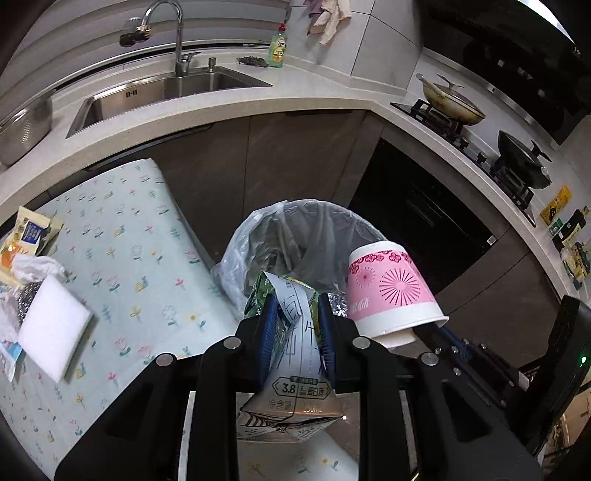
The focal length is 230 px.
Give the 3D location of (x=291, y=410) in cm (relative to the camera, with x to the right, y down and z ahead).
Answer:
(-0.2, 5.9, 6.2)

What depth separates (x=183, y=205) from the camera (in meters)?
0.55

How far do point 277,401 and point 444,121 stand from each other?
3.700ft

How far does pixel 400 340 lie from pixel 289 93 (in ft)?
2.02

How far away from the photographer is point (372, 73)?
775mm

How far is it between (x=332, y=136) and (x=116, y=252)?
75.0 centimetres

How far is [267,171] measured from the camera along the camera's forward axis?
2.229ft

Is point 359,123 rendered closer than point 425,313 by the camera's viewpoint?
No

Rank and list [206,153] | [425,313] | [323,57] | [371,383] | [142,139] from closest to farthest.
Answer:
[371,383] → [425,313] → [142,139] → [206,153] → [323,57]

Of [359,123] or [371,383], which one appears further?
[359,123]

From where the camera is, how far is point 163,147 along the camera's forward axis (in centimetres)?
38.8

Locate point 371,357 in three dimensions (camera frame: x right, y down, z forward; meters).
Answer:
(0.025, 0.040, 0.066)

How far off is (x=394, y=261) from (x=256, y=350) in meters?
0.14

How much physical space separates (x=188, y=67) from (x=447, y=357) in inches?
40.13

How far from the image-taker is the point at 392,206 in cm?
88.8

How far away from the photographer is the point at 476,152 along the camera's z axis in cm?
71.0

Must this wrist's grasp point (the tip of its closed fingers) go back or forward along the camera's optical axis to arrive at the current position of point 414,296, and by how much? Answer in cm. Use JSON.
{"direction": "forward", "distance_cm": 1.9}

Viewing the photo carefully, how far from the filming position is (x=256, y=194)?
732 mm

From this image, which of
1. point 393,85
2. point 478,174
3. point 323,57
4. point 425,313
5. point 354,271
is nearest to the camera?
point 425,313

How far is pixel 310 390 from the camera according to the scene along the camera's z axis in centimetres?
7.1

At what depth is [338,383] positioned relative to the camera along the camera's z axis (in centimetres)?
6.3

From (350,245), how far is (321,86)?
62.7 cm

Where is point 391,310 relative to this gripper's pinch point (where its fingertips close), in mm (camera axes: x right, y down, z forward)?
(68, 15, 16)

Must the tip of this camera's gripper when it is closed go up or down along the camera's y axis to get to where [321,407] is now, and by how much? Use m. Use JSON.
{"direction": "down", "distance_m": 0.026}

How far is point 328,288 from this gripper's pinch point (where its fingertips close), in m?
0.35

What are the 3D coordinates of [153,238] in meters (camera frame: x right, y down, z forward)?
(-0.184, -0.003, 0.251)

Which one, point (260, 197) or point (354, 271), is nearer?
point (354, 271)
